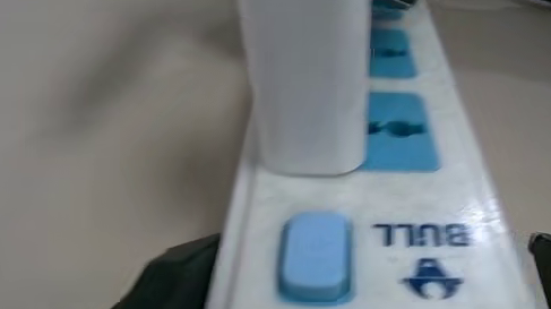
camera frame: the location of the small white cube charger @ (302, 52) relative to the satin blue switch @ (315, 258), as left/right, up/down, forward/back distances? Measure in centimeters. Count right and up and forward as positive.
[-0.2, 3.8, 0.2]
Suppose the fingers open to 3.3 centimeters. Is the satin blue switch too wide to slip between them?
nope
